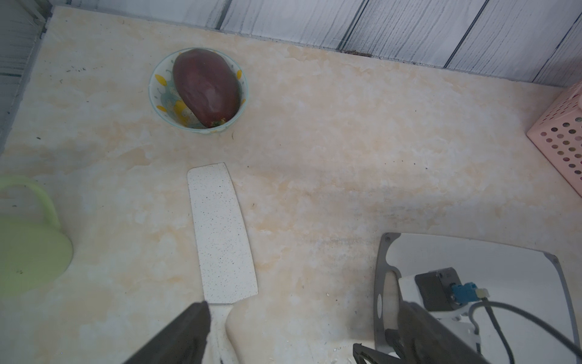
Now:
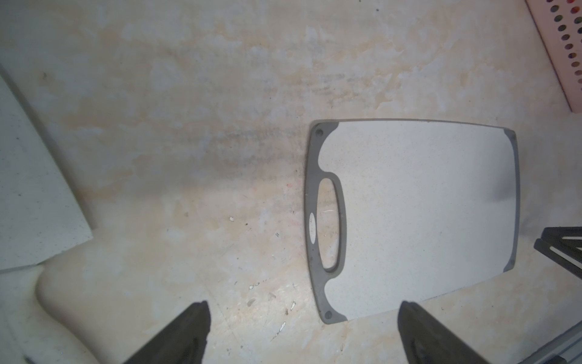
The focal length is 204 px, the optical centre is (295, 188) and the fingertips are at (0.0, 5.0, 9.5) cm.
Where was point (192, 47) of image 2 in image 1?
[318, 191]
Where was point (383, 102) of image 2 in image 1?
[433, 225]
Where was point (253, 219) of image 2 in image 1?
[341, 297]
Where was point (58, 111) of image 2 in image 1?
[254, 221]
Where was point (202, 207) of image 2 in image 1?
[312, 283]
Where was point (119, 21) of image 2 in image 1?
[288, 179]
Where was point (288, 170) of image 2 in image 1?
[366, 266]
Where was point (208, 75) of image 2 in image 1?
[325, 206]
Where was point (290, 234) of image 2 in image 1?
[364, 314]
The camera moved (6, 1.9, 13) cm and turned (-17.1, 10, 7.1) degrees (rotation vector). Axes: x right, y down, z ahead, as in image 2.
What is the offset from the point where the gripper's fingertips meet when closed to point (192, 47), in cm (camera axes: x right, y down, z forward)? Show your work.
Same point in image 1: (318, 191)
Lens distortion: small
Without the rotation = (318, 191) rotated by (17.1, -10, -7.1) degrees = (279, 128)
Disparity in x = 279 - 192 = 87 px
Pixels from centre = 279 - 295 = -16 px
Depth = (focal length · move right - pixels from centre · move ahead) / disparity = (204 · 6 - (-16) · 13) / 87 = (1224 - (-208)) / 87 = 1432 / 87 = 16.5 cm
Right of the camera ≈ -8.5 cm
Down from the camera ≈ -10.8 cm
From the fingertips = (right, down, depth) - fingertips = (-8.5, -10.8, 16.5) - (0.0, 5.0, 9.5) = (-8.5, -15.8, 7.0) cm
Between the fingers? no
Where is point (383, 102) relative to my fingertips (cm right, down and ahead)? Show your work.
Same point in image 1: (433, 225)
Lens distortion: small, but non-square pixels can throw off triangulation
Depth ≈ 22.8 cm
Right of the camera ≈ 9.9 cm
Down from the camera ≈ -9.0 cm
From the fingertips = (right, down, depth) - fingertips = (9.9, -9.0, 22.8) - (0.0, 5.0, 9.5) = (9.9, -14.0, 13.3) cm
Between the fingers? no
